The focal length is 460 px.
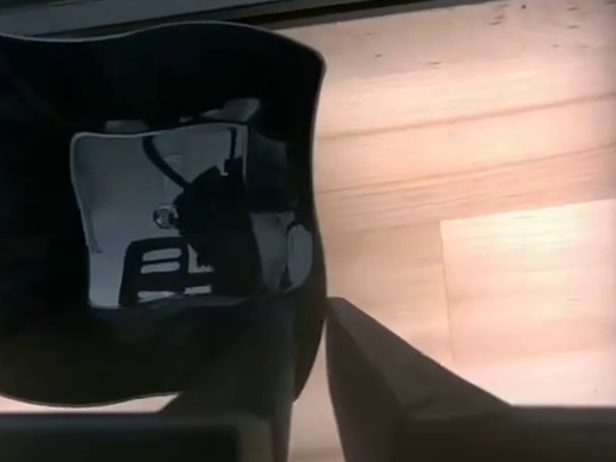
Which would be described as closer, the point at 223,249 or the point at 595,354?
the point at 223,249

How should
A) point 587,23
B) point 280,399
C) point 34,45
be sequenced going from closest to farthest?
point 280,399 → point 34,45 → point 587,23

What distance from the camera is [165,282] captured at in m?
0.126

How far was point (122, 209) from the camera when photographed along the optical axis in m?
0.125

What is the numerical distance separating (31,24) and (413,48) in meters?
0.110

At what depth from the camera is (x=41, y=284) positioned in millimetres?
118

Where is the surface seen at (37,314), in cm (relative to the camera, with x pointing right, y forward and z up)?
(-7.4, 11.7, -2.3)

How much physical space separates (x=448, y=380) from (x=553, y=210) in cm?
10.0

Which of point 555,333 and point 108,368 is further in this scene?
point 555,333

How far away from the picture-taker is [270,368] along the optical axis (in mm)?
68

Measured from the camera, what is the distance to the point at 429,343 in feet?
0.484

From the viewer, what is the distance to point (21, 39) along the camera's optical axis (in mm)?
106

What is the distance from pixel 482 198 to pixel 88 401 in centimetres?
12.5

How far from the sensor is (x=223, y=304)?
127mm

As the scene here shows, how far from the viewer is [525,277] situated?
148mm

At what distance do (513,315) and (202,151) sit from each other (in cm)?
10.9

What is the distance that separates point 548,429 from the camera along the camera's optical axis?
37 mm

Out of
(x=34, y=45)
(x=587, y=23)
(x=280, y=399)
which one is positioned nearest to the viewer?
(x=280, y=399)

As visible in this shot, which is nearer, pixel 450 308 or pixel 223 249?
pixel 223 249

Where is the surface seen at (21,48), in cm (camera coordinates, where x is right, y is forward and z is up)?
(-7.1, 10.6, 4.5)

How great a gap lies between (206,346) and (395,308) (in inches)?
2.43

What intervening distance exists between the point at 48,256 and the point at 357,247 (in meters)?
0.091

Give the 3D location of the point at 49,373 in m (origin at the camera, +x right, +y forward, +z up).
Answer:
(-0.065, 0.107, -0.035)
